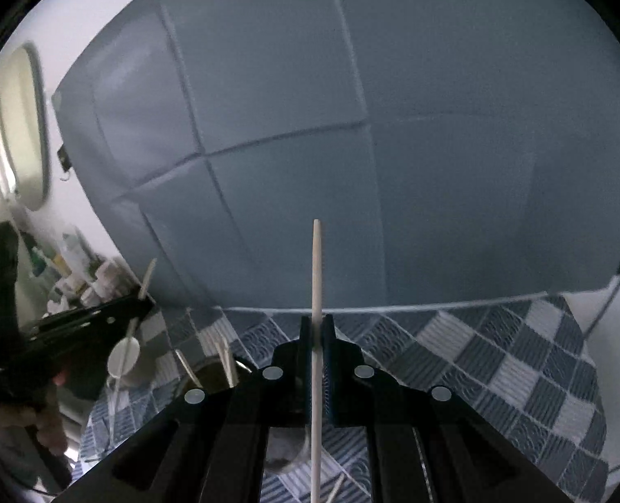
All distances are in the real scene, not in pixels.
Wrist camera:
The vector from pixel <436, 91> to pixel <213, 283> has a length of 48.0cm.
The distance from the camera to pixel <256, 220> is 35.1cm.
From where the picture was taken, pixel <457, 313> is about 37.5cm away.
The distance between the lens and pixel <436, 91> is 20.1cm.
